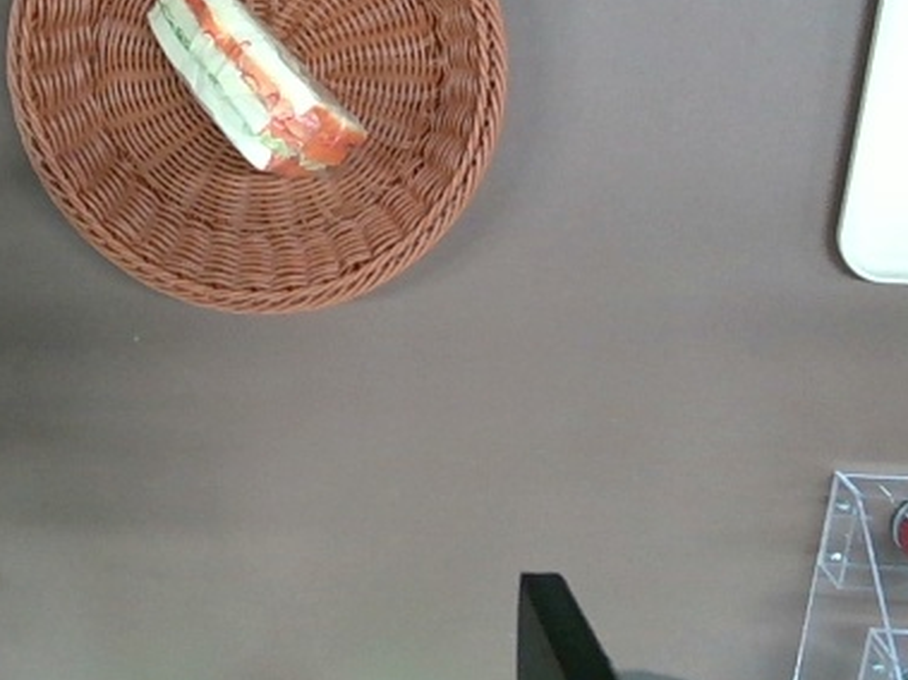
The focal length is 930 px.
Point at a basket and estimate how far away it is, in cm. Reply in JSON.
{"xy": [89, 197], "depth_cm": 56.9}
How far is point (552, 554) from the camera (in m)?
0.68
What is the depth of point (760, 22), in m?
0.58
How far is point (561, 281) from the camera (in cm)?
62.6
